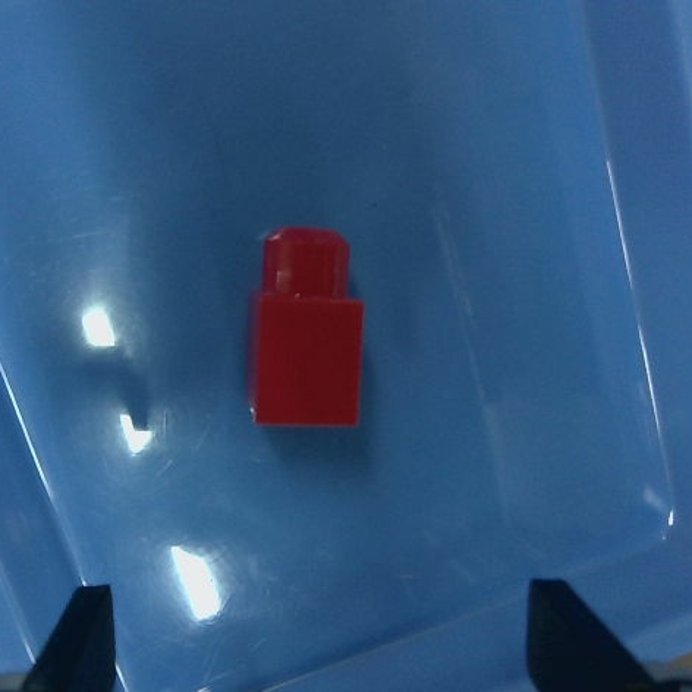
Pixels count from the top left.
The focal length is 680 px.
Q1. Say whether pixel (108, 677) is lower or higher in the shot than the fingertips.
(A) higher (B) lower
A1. B

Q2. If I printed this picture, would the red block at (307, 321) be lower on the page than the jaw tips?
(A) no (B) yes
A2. A

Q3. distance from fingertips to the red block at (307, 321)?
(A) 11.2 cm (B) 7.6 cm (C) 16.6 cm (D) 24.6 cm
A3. B

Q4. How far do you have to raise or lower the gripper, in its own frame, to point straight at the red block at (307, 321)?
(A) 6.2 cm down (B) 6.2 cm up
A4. B

